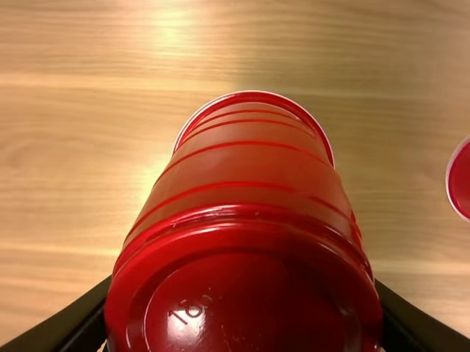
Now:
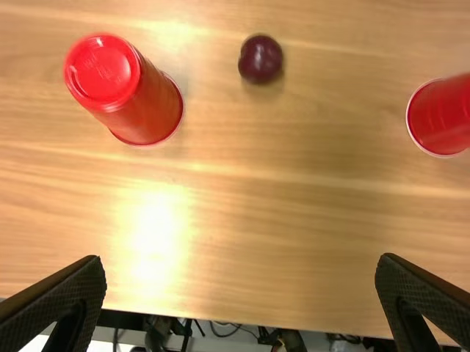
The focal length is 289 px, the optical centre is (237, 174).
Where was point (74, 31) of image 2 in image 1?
[12, 101]
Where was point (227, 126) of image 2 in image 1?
hidden
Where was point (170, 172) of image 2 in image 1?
hidden
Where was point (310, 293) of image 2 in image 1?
out of view
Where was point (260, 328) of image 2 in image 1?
out of view
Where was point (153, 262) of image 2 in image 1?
out of view
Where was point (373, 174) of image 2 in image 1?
[400, 252]
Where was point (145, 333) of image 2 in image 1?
out of view
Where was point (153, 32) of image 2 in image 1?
[110, 95]
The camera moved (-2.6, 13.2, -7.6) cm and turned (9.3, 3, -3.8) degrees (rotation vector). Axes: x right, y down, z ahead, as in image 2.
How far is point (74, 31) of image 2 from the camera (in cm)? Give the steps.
Same point in image 1: (12, 101)
Lens distortion: small
Corrected for the turn = (12, 101) rotated by (-9.3, -3, 3.8) degrees = (-2, 132)
Disparity in y = 132 - 31 = 101 px
Pixels from centre = 132 - 174 = -42 px
Depth = (focal length * move down - pixels from centre * move ahead) / disparity = (289 * 13.2 - (-42) * (-7.6)) / 101 = (3814.8 - 319.2) / 101 = 3495.6 / 101 = 34.6 cm
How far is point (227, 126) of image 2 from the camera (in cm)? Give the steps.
Same point in image 1: hidden, so can't triangulate
Depth ~ 34.1 cm
